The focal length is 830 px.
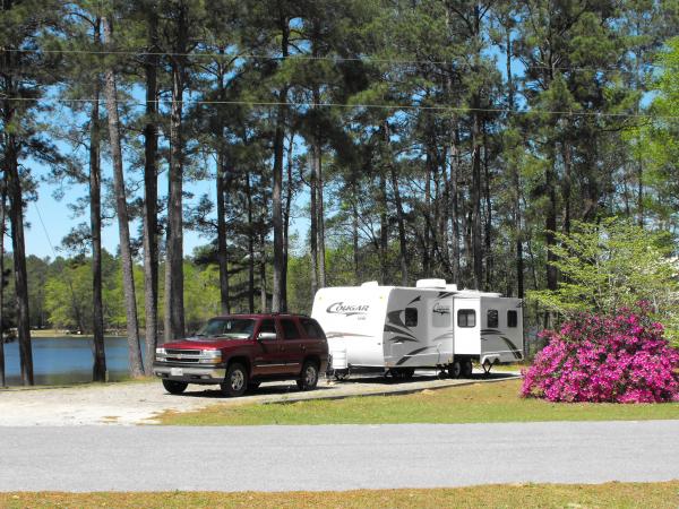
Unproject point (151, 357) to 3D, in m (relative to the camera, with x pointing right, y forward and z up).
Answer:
(-6.16, 27.00, -3.39)

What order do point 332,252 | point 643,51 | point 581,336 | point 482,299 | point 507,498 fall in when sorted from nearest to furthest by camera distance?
1. point 507,498
2. point 581,336
3. point 482,299
4. point 643,51
5. point 332,252

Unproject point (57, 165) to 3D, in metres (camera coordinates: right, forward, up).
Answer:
(-11.00, 32.16, 3.46)

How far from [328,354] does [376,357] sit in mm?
1657

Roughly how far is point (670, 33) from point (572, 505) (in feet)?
127

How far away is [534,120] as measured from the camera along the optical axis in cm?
3359

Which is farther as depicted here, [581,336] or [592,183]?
[592,183]

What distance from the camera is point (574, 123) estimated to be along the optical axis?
112 ft

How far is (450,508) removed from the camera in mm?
6910

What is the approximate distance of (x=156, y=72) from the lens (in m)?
30.0

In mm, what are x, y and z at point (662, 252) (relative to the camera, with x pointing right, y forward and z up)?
(11748, 30016, 62)

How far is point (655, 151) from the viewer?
38188mm

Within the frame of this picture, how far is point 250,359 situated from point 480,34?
77.0 ft

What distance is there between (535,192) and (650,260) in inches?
413

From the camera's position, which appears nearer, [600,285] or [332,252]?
[600,285]

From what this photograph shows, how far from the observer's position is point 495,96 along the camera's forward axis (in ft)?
123

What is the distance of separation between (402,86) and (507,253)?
23701mm

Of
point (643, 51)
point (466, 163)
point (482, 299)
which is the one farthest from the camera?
point (466, 163)

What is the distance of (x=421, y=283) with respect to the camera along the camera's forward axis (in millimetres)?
24750

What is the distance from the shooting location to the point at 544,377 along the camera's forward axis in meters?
18.5

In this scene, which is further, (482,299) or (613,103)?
(613,103)

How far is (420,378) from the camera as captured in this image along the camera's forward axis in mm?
24609

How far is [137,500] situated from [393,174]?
34.4 metres
